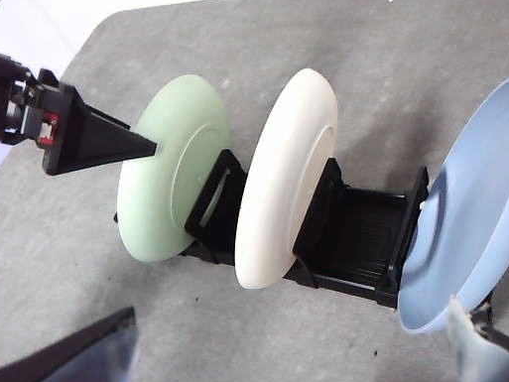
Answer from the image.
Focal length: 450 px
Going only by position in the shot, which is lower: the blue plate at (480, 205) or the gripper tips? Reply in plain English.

In the shot, the gripper tips appear lower than the blue plate at (480, 205).

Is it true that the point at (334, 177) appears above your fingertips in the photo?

Yes.

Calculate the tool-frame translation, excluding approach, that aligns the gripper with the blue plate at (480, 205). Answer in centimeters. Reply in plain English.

In the gripper's own frame, pointing the fingers straight at the blue plate at (480, 205) calls for a shift of 14.5 cm right and 3.5 cm down.

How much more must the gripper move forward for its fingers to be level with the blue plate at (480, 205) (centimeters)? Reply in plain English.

Ignoring sideways offset, the blue plate is ahead of the fingertips along the gripper's axis by 22.1 cm.

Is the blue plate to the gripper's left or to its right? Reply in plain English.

Relative to the gripper, the blue plate is on the right.

